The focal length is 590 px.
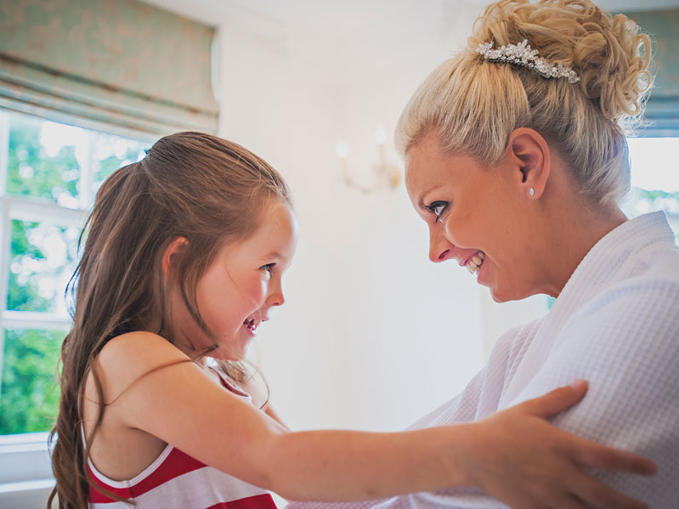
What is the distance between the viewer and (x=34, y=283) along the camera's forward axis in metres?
2.82

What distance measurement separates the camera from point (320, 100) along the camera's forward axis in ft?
13.1

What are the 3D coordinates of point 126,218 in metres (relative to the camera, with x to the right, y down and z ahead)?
(-0.45, -0.08, 1.26)

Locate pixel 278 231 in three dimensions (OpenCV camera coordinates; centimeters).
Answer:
(-14, -5, 132)

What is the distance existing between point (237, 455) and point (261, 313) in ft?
1.84

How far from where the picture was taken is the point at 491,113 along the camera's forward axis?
1115 mm

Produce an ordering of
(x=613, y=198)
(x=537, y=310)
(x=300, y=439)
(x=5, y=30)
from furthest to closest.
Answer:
(x=537, y=310)
(x=5, y=30)
(x=613, y=198)
(x=300, y=439)

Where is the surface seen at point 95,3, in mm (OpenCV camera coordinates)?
(-1234, -1269, 3002)

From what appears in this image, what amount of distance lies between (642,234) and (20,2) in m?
2.89

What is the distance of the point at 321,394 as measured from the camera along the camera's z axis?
3666mm

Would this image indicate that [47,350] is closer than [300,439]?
No

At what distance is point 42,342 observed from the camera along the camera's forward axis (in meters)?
2.80

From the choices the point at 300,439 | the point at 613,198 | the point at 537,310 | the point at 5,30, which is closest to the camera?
the point at 300,439

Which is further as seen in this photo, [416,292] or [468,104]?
[416,292]

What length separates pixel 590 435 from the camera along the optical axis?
0.65m

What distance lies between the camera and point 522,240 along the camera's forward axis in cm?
114

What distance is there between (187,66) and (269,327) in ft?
5.08

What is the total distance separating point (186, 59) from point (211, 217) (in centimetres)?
237

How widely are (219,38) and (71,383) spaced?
2.80m

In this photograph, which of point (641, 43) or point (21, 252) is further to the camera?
point (21, 252)

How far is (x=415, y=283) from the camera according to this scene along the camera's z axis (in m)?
3.52

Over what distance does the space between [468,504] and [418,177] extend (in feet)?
2.21

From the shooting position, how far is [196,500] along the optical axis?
108cm
